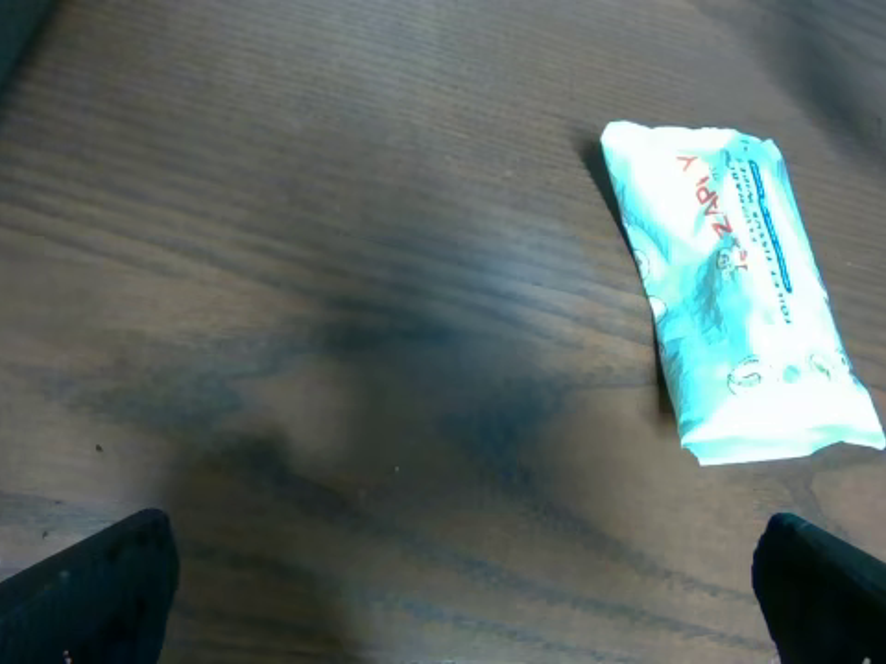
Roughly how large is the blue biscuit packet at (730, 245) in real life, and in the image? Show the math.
Actual size ≈ 11.3 cm
Edge pixels: (699, 130), (787, 456)
Size in pixels = √((787 - 699)² + (456 - 130)²) = 338 px
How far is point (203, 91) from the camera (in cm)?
20.4
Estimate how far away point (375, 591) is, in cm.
16.7
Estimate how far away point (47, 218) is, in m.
0.179
